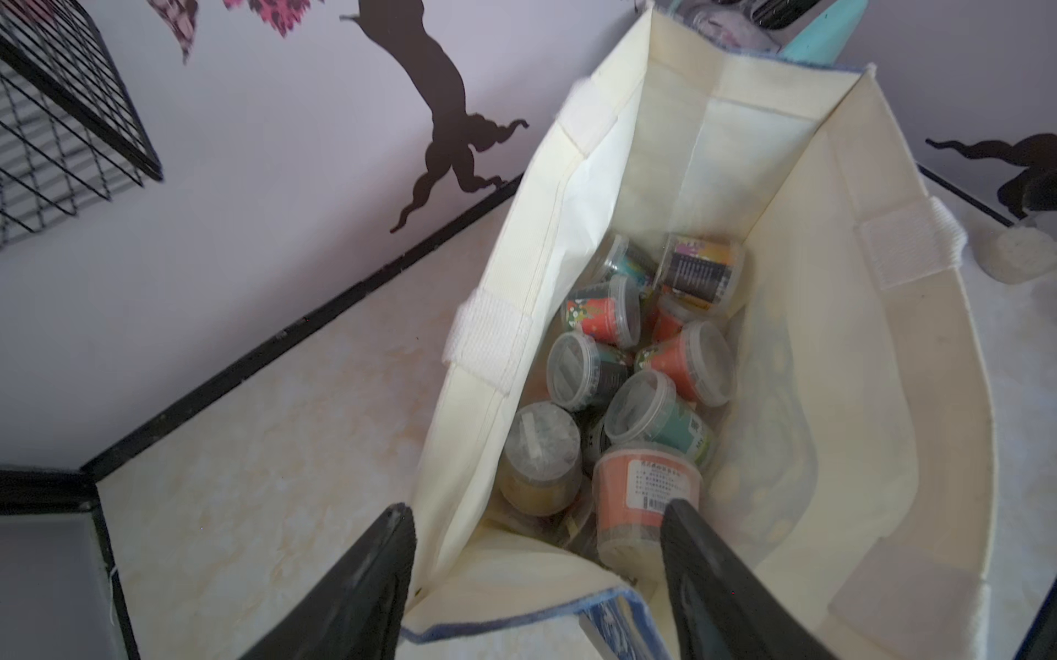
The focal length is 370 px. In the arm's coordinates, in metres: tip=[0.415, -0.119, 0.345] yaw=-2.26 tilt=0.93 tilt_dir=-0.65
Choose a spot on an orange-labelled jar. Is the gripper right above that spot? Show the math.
Orange-labelled jar: at (646, 491)
Where the gripper would land: (546, 515)
Error right in the picture ≈ 0.069 m
Error up in the picture ≈ 0.014 m
Picture right, in the arm's axes = (cos(yaw), sin(yaw)) = (cos(-2.26), sin(-2.26)) = (-0.636, -0.772)
Picture up, in the arm's axes = (-sin(yaw), cos(yaw)) = (0.772, -0.636)
Move = error right · picture right + error up · picture up = 0.069 · (-0.636, -0.772) + 0.014 · (0.772, -0.636) = (-0.033, -0.062) m
Target = tip + move = (0.415, -0.119) + (-0.033, -0.062) = (0.382, -0.181) m
Length of the move = √((-0.033)² + (-0.062)²) = 0.070 m
Lined up (within 0.02 m)? 0.070 ≥ 0.02, so no
